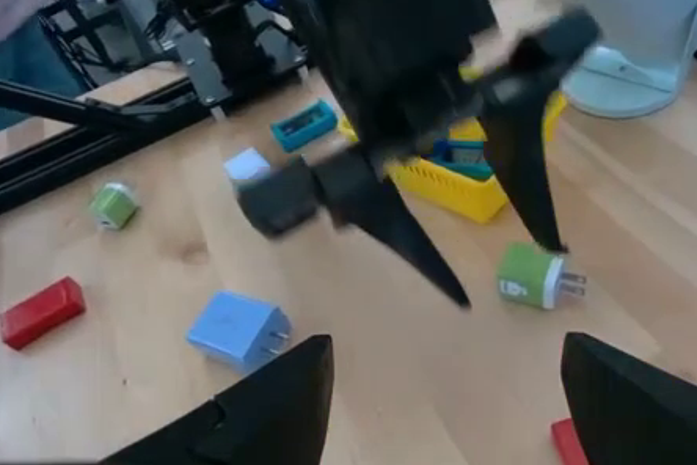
axial distance tip to the pale blue block @ [239, 327]: 9 inches
lateral correction for the red block @ [54, 305]: left
end effector tip to the yellow basket @ [473, 197] distance: 11 inches
